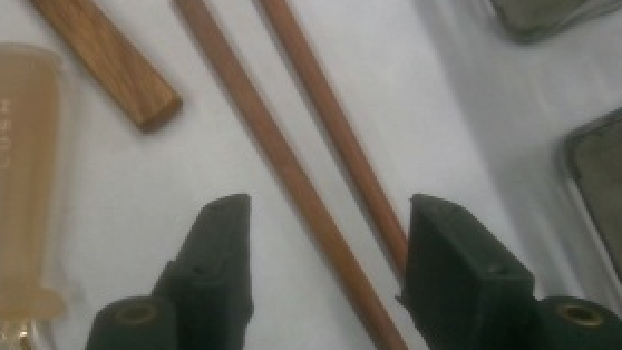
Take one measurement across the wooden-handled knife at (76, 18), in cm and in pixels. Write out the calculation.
Physical size: about 1.3 cm
Opposite edges: (58, 34), (92, 5)
Size in pixels = sqrt((92 - 58)^2 + (34 - 5)^2) = 45 px
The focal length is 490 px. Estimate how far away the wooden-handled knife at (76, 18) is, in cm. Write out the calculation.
Distance from the camera = focal length * physical size / size in pixels = 490 * 1.3 / 45 = 14.2 cm
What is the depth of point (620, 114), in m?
0.13
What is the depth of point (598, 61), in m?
0.16
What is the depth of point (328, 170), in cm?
15.4
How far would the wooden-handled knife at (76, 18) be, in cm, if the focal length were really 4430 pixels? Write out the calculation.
Distance from the camera = focal length * physical size / size in pixels = 4430 * 1.3 / 45 = 128.0 cm
